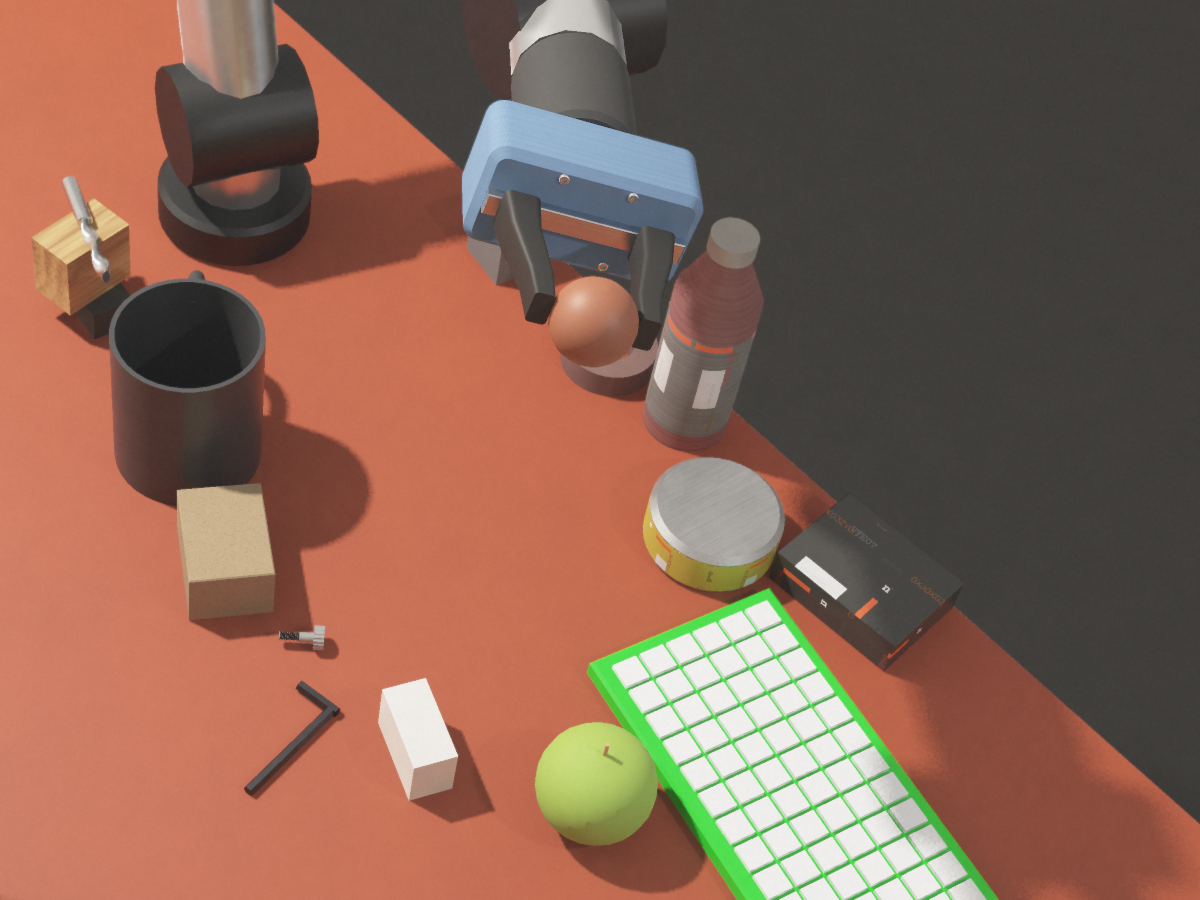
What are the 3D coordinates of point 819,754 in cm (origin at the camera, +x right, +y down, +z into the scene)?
(12.7, 17.6, 120.9)

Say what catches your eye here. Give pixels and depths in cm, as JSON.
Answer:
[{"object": "mug", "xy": [186, 353], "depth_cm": 129.6}, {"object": "block", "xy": [417, 739], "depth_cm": 115.5}]

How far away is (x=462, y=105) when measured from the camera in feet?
9.521

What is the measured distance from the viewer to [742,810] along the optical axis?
1181 millimetres

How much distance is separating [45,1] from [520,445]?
52.8cm

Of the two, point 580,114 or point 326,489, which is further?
point 326,489

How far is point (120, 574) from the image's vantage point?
4.058ft

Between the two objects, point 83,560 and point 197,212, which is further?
point 197,212

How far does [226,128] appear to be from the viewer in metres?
1.328

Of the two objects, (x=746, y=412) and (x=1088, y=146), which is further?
(x=1088, y=146)

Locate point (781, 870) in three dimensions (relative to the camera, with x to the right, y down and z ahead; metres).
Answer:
(0.100, 0.233, 1.157)

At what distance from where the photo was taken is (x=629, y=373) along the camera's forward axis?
1.373 meters

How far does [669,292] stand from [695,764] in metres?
1.586

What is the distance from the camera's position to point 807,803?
3.895ft

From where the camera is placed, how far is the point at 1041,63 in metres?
3.156

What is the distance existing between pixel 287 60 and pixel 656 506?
377mm

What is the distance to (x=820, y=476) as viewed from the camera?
8.426ft

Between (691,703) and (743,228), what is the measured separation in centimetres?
28.5
